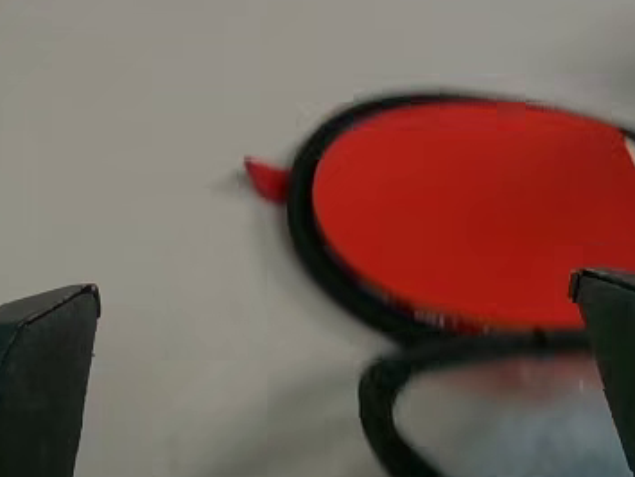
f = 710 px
In camera coordinates, the spot at pixel column 228, row 465 has a depth of 21.8 centimeters.
In this image, the depth of the spot at pixel column 626, row 99 is roughly 38.5 centimeters.
The distance separating the spot at pixel column 260, row 420 and the spot at pixel column 626, row 99 is roughly 27.4 centimeters.
The vector from the spot at pixel column 582, row 298 to the spot at pixel column 338, row 327 has a length of 15.9 centimeters.
